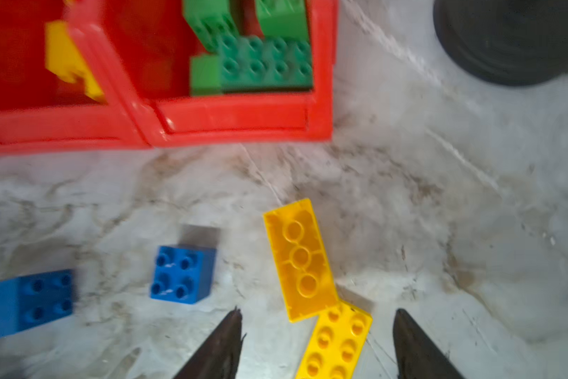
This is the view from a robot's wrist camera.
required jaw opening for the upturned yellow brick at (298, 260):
3.2 cm
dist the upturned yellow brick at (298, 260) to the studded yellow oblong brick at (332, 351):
5.8 cm
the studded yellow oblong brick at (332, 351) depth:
14.8 cm
